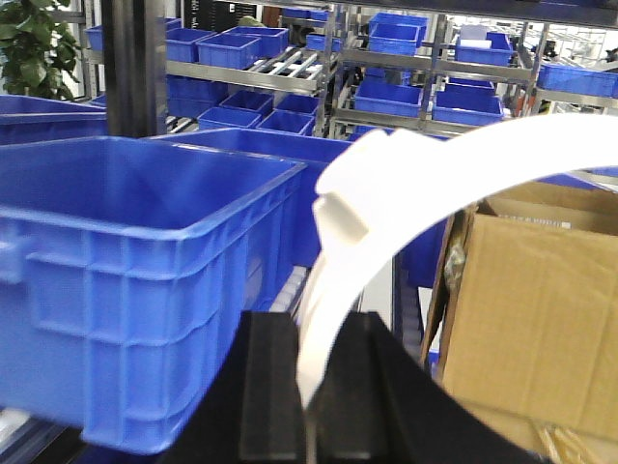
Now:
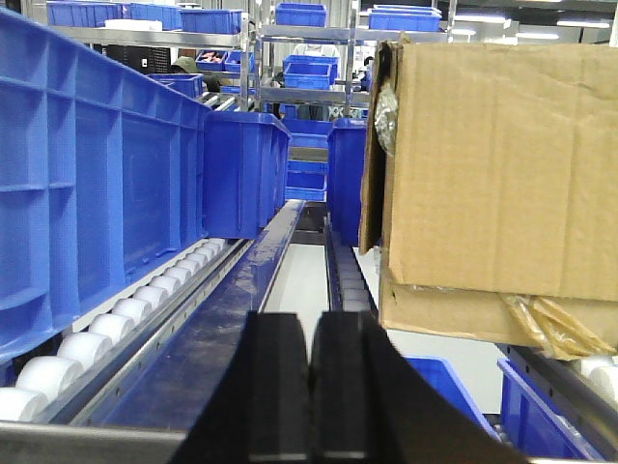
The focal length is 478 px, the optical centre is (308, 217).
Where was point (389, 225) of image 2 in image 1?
[446, 348]
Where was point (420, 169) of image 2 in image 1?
[477, 314]
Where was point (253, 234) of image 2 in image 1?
hidden
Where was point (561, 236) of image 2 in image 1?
[586, 384]
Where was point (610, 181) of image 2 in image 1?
out of view
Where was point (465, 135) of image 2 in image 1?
[517, 295]
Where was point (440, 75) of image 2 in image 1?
[503, 246]
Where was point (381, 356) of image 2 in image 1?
on the gripper
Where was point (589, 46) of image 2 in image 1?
out of view
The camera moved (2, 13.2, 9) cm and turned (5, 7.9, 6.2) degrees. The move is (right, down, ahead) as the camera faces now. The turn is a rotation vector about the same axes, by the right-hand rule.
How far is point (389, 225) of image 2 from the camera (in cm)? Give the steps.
Match in image 1: (446, 348)
Lens distortion: small
Without the rotation = (446, 348) rotated by (-5, -7.9, -6.2) degrees = (395, 377)
Disparity in y = 377 − 225 = 152 px
Pixels from centre = 377 − 217 = 160 px
Depth = (focal length × move down − pixels from centre × move ahead) / disparity = (478 × 13.2 − 160 × 9) / 152 = (6309.6 − 1440) / 152 = 4869.6 / 152 = 32.0 cm
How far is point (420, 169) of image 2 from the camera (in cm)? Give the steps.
Match in image 1: (477, 314)
Lens distortion: small
Without the rotation = (477, 314) rotated by (-5, -7.9, -6.2) degrees = (420, 338)
Disparity in y = 338 − 169 = 169 px
Pixels from centre = 338 − 217 = 121 px
Depth = (focal length × move down − pixels from centre × move ahead) / disparity = (478 × 13.2 − 121 × 9) / 169 = (6309.6 − 1089) / 169 = 5220.6 / 169 = 30.9 cm
